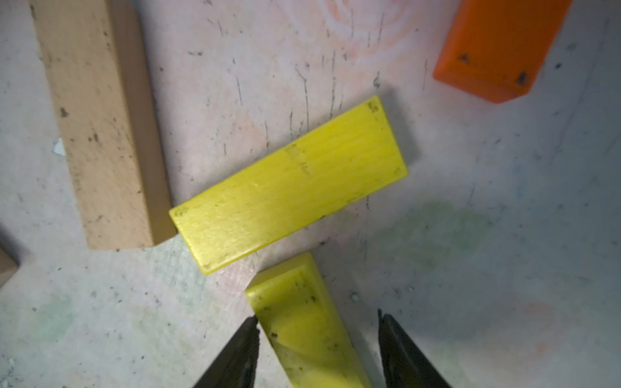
Measure how far the yellow block @ (296, 302) is from the gripper's fingertips. (Unit: centimeters) Roughly is fine.
2cm
